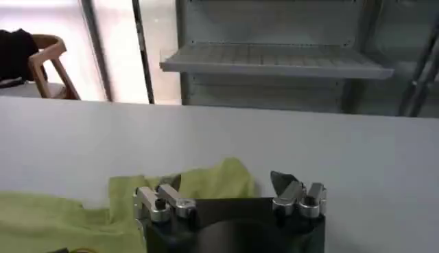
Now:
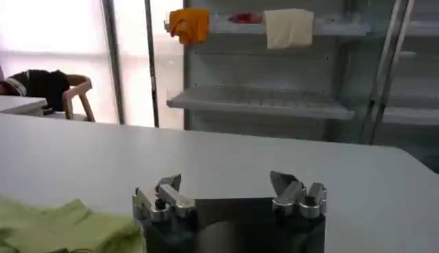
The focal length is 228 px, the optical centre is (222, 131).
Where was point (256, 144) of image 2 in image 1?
[311, 126]
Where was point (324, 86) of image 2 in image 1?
[347, 38]
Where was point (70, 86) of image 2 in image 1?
[39, 50]
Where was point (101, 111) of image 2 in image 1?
[83, 77]
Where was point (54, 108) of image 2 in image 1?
[24, 78]
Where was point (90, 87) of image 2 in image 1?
[64, 50]
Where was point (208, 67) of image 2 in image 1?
[206, 18]
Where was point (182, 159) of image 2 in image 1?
[206, 162]
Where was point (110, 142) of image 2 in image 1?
[86, 134]
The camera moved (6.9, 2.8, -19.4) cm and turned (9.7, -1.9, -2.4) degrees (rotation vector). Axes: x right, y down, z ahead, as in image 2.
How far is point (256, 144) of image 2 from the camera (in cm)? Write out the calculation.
Same point in image 1: (311, 126)
Lens distortion: small
Without the rotation = (311, 126) rotated by (-9.7, 1.9, 2.4) degrees = (320, 169)
Shift in x = 320 − 256 = 64 px
Pixels from centre = 320 − 222 = 98 px
Depth = (focal length × move right − pixels from centre × move ahead) ÷ shift = (228 × 6.9 − 98 × (-19.4)) ÷ 64 = (1573.2 − (-1901.2)) ÷ 64 = 3474.4 ÷ 64 = 54.3 cm
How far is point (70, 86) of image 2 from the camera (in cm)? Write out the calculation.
Same point in image 1: (39, 50)
Lens distortion: small
Without the rotation = (39, 50) rotated by (-9.7, 1.9, 2.4) degrees = (61, 86)
Shift in x = 61 − 70 = -9 px, too small to triangulate
Depth ≈ 180.2 cm
